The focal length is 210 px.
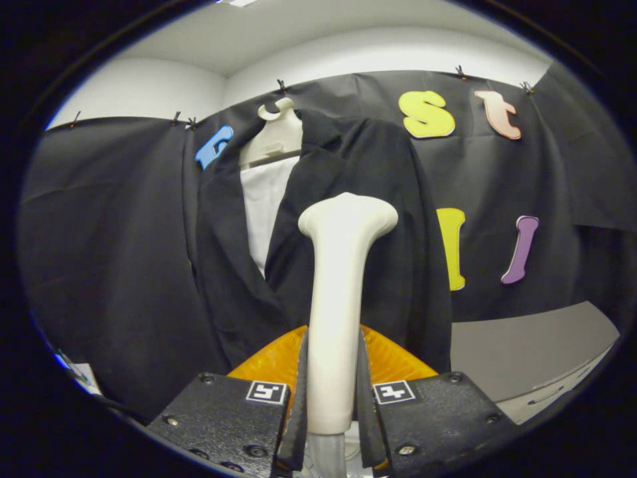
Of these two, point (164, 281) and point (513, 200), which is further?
point (164, 281)

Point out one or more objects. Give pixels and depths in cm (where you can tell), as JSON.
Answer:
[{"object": "ceiling", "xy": [316, 33]}, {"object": "lamp", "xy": [237, 2]}, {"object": "black jacket", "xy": [405, 239], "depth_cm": 24.3}]

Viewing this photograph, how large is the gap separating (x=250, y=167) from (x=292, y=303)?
25.7 cm

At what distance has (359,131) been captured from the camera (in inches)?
10.59

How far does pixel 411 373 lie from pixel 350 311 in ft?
0.179

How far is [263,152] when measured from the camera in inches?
12.77

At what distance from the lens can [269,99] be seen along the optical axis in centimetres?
77.1

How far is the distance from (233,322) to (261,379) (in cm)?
29.5

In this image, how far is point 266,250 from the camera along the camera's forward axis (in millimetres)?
307

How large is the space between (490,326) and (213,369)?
123.9 centimetres

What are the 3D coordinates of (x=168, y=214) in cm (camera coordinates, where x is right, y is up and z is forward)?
(-71.1, 13.6, 81.9)

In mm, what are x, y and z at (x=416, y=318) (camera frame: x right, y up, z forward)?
(132, -125, 252)

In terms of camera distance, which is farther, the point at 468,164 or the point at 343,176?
the point at 468,164

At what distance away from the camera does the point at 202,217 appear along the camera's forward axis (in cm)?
33.1

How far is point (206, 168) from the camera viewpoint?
345mm

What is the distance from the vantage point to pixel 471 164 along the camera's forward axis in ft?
1.709

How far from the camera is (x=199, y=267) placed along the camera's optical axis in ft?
1.273

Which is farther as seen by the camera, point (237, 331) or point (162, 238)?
point (162, 238)
